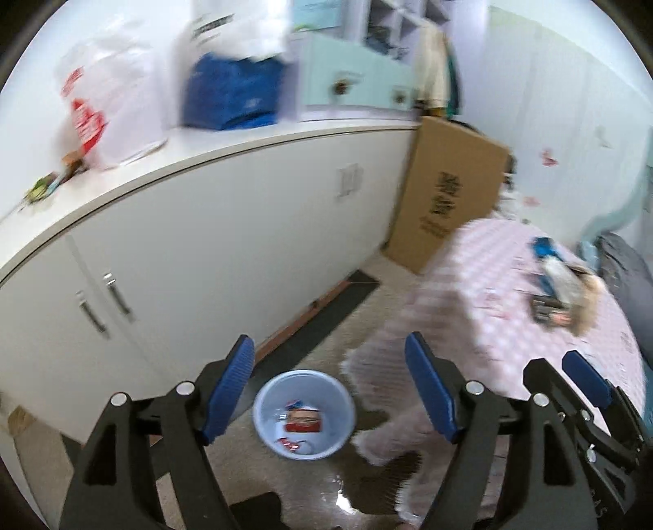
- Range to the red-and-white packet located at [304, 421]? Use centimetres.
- 72.3 cm
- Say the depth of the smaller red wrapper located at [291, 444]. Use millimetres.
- 669 mm
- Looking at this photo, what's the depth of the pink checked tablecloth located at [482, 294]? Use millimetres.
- 276 mm
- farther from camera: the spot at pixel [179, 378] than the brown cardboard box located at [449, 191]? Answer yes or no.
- no
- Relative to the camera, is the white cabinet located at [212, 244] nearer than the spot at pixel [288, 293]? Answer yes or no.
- yes
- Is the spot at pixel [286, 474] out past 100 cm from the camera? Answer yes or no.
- no
